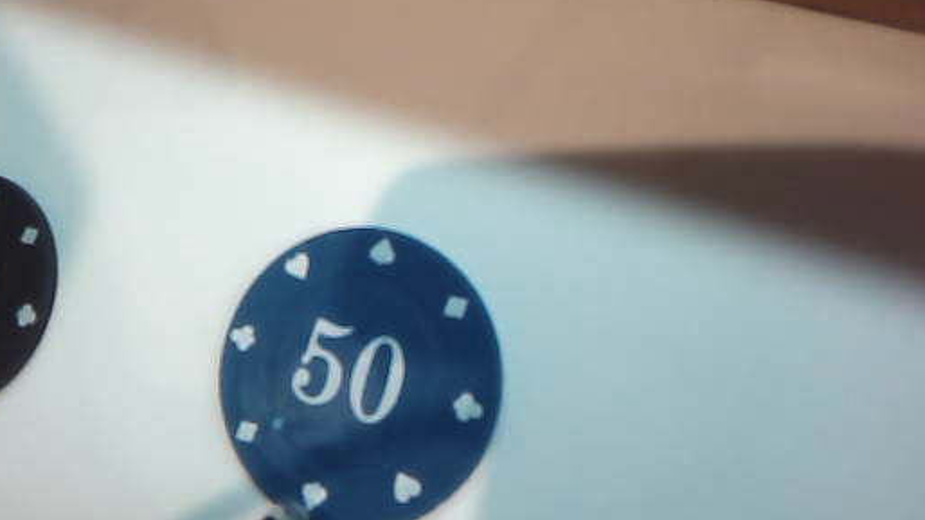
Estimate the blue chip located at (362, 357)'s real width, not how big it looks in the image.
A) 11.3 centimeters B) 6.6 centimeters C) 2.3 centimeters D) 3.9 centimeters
D)

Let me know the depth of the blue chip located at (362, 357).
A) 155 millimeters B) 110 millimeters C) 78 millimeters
B)

